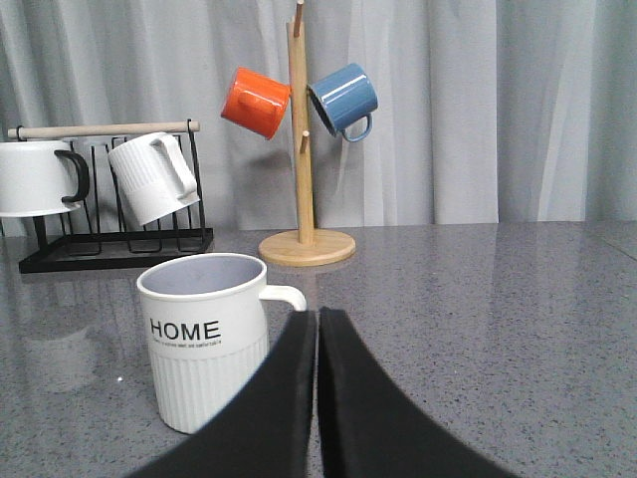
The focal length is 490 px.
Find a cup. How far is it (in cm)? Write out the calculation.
Pixel: (204, 338)
Opposite edges: (153, 379), (251, 256)
Apparent span = √((251 − 153)² + (379 − 256)²) = 157 px
Actual span ≈ 10.1 cm
Distance = focal length × actual span ÷ apparent span = 490 × 10.1 ÷ 157 = 31.5 cm
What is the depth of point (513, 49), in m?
0.718
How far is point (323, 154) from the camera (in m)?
0.766
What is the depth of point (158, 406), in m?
0.329
